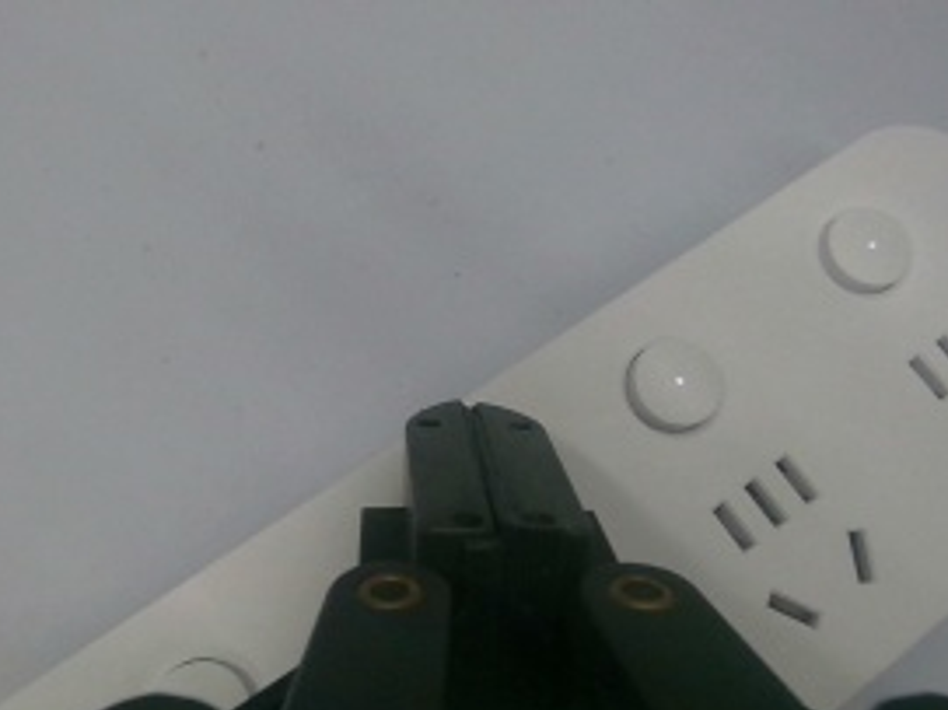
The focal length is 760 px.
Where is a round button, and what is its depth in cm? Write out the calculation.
Pixel: (676, 382)
Endpoints: (640, 353), (704, 417)
Size in the image = √((704 - 640)² + (417 - 353)²) = 91 px
True size ≈ 1.4 cm
Depth = focal length × true size / size in the image = 760 × 1.4 / 91 = 11.7 cm
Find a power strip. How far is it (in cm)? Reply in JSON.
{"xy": [830, 410], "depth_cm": 11.7}
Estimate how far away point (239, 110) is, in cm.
16.1
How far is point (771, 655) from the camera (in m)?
0.107
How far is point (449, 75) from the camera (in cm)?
16.6
